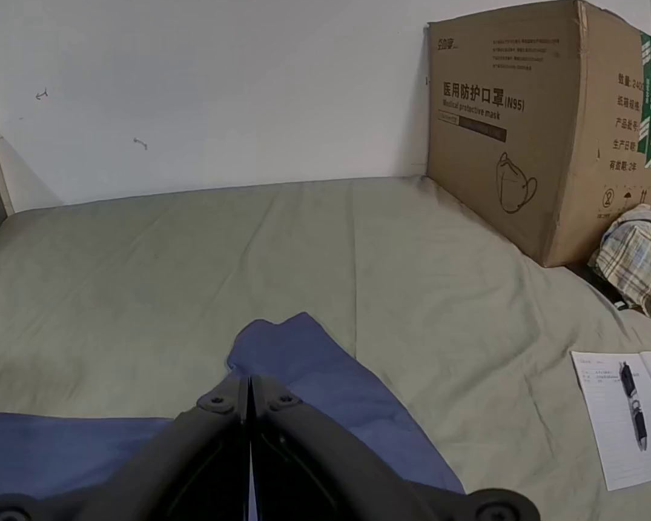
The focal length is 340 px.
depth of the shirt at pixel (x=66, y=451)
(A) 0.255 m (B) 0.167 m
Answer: A
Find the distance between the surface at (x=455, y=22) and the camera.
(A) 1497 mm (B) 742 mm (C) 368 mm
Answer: B
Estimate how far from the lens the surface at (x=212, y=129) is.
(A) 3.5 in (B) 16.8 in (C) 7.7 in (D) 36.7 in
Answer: D
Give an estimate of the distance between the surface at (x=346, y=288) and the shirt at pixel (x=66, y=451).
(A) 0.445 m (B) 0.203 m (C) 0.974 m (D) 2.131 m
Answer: A
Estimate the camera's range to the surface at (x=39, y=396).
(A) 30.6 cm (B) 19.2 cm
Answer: A
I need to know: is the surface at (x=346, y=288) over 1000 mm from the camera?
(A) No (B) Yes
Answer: A
